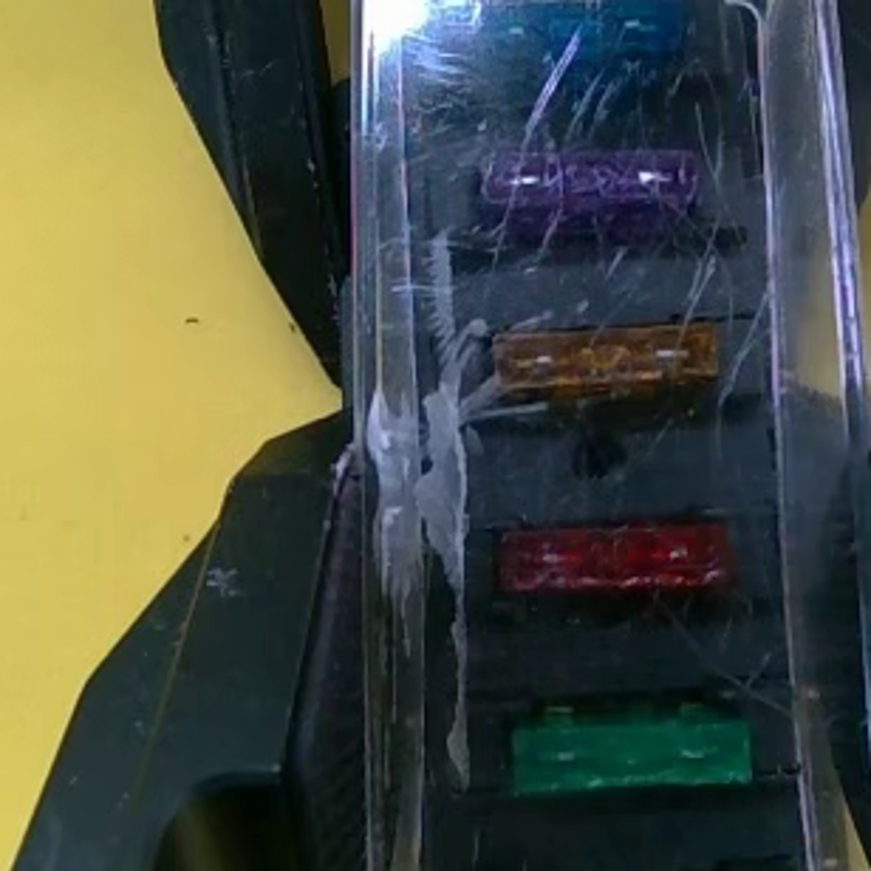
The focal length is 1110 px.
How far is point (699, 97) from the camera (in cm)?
9.3
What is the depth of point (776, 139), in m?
0.092
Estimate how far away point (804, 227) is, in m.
0.089
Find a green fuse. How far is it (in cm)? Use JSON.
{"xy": [697, 747], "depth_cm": 8.2}
